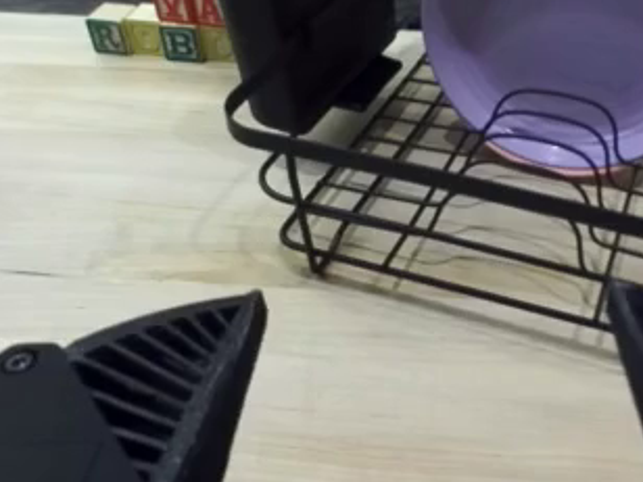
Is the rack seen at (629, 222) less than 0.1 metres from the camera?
No
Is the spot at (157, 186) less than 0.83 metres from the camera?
Yes
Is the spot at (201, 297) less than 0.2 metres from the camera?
No
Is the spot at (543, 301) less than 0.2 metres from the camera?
No
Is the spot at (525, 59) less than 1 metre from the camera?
Yes
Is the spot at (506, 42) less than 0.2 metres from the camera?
No
